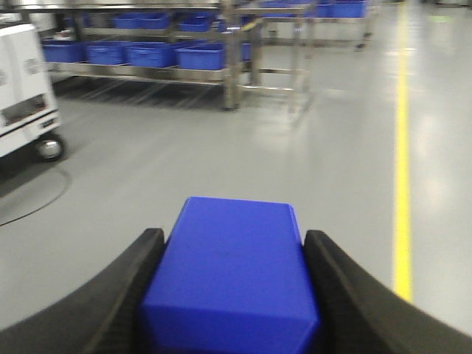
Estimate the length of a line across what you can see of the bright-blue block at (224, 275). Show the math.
True span: about 4.1 cm
Edges: (155, 274), (307, 277)
Span in the image = sqrt((307 - 155)^2 + (277 - 274)^2) = 152 px
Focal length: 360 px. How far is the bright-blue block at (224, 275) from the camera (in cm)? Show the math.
Depth = focal length * true span / span in the image = 360 * 4.1 / 152 = 9.7 cm
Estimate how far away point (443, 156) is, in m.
2.211
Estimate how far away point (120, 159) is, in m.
2.358
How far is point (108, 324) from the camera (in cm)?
6.9
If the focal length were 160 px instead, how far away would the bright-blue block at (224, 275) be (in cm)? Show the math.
Depth = focal length * true span / span in the image = 160 * 4.1 / 152 = 4.3 cm
